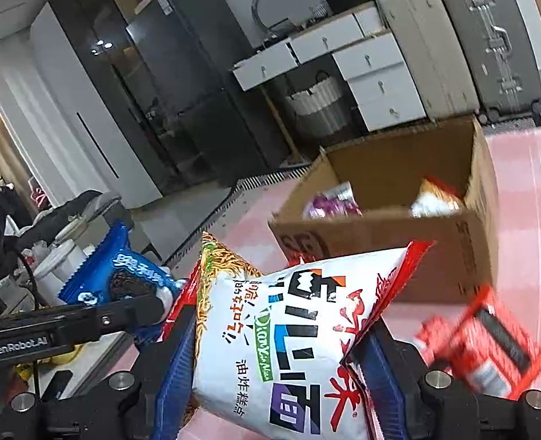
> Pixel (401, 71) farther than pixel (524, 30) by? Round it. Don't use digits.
twenty inches
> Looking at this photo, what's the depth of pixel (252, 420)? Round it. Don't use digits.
four inches
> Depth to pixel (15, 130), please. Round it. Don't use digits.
one hundred twenty inches
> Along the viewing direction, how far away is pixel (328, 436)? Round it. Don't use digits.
three inches
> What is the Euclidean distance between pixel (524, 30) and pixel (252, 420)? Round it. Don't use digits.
seventy-eight inches
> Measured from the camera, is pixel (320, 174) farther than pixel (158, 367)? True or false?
true
